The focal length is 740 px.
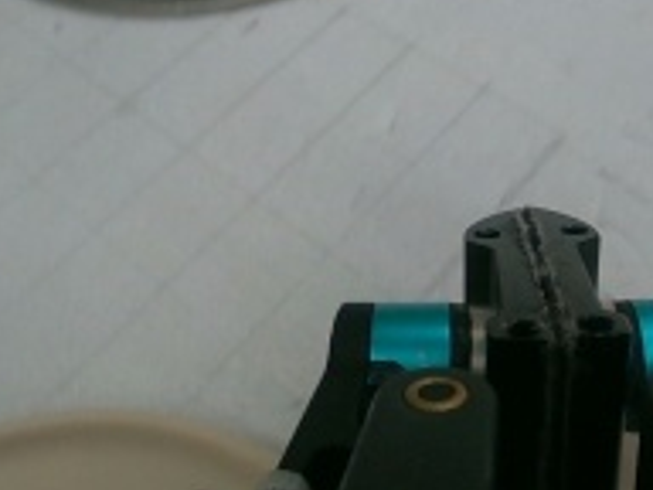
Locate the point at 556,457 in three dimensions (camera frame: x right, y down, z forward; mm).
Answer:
(24, 22, 74)

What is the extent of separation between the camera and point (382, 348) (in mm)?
82

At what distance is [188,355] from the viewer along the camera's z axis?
5.28 inches

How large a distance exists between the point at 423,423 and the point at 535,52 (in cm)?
11.1

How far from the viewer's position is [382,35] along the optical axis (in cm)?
16.2

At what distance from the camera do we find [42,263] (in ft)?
0.49

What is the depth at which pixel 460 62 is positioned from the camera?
155 millimetres

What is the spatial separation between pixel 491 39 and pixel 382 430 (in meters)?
0.12

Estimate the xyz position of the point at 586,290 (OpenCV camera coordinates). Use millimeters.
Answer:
(28, 5, 77)

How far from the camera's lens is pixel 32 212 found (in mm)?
154

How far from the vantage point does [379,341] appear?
0.08m

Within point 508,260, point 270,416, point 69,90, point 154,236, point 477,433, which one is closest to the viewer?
point 477,433

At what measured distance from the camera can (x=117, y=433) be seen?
0.415ft

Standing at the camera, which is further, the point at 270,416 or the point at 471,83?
the point at 471,83

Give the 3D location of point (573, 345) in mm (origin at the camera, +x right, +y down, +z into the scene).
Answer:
(25, 10, 71)

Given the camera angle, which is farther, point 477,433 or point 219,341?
point 219,341

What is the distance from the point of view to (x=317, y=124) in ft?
0.50

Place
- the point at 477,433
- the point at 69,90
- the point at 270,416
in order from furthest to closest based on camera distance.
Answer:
the point at 69,90
the point at 270,416
the point at 477,433

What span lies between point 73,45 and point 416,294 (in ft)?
0.32

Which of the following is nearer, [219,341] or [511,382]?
[511,382]

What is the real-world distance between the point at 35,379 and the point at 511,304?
0.305 feet

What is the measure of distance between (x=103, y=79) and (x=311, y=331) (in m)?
0.08
